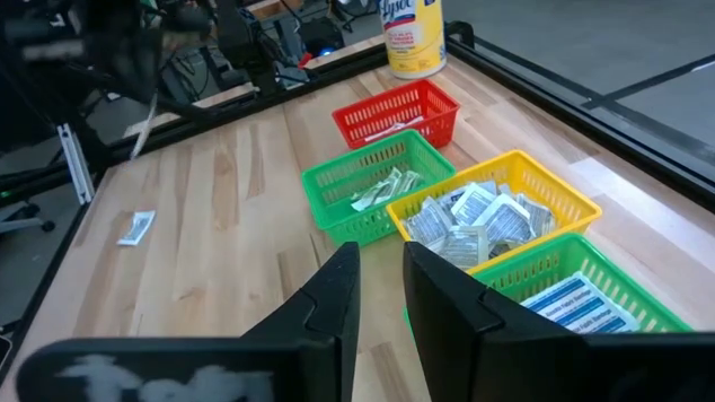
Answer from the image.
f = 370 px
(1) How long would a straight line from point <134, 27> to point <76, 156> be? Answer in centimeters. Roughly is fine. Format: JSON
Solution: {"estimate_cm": 39}
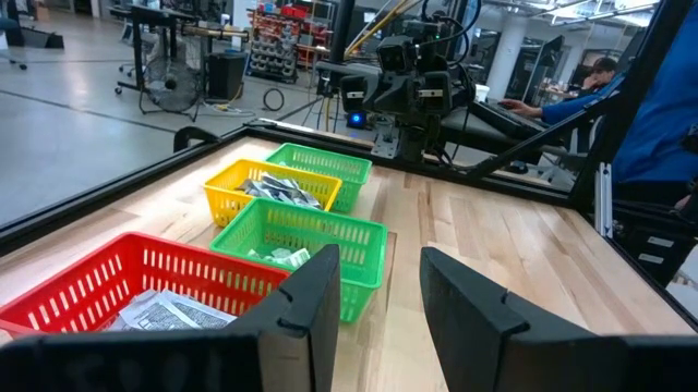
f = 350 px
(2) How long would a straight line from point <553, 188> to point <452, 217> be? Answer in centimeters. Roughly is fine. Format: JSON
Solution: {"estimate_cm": 39}
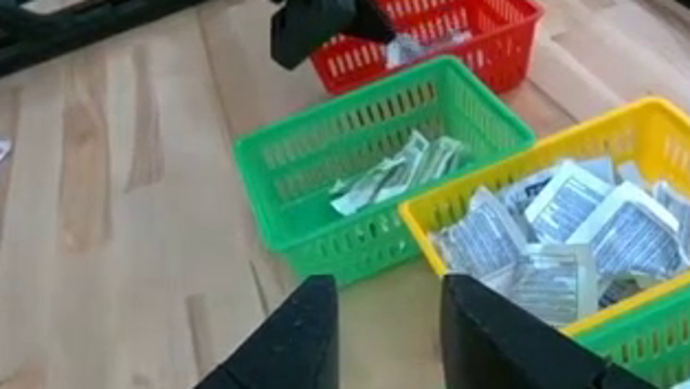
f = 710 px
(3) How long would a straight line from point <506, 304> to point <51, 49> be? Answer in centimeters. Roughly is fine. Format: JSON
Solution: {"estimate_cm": 72}
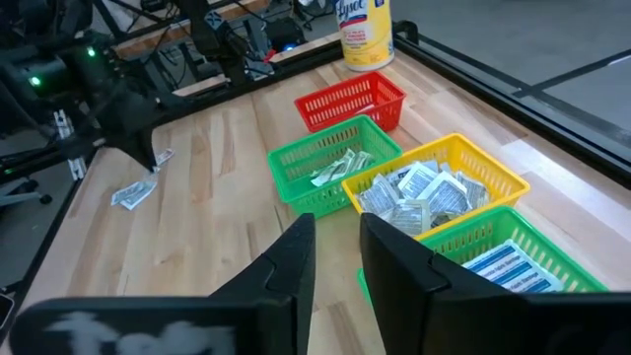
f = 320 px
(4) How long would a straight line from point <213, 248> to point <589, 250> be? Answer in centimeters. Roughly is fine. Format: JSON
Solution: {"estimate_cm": 40}
